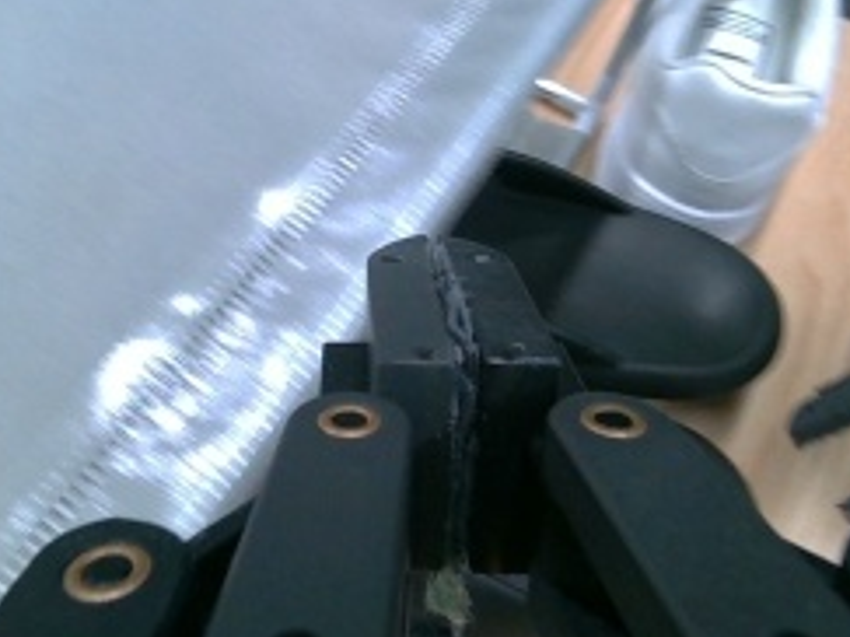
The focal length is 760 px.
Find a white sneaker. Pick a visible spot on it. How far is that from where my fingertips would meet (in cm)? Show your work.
Where the fingertips would meet: at (424, 304), depth ~ 11.2 cm
White sneaker: at (725, 89), depth ~ 30.0 cm
Forward = object depth - fingertip depth = 30.0 - 11.2 = 18.8 cm
Right of the fingertips ~ 13.6 cm
Down from the fingertips ~ -8.2 cm
Total distance = sqrt(forward**2 + right**2 + down**2) = sqrt(18.8**2 + 13.6**2 + (-8.2)**2) = 24.6 cm
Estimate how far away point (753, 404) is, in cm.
34.4
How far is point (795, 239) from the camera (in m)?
0.390
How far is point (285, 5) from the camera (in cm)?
18.1
